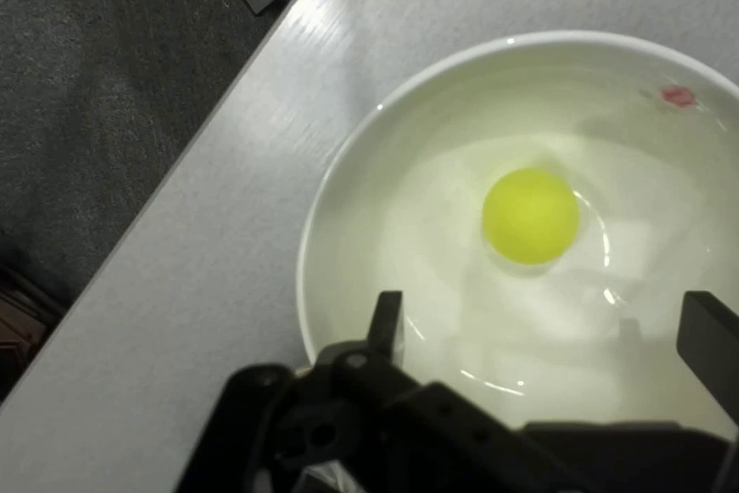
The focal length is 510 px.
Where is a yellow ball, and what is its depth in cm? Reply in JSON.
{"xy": [530, 216], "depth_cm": 20.0}
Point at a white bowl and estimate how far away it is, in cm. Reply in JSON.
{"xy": [564, 42], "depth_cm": 15.1}
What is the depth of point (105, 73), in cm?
100.7
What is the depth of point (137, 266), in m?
0.268
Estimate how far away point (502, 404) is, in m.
0.240
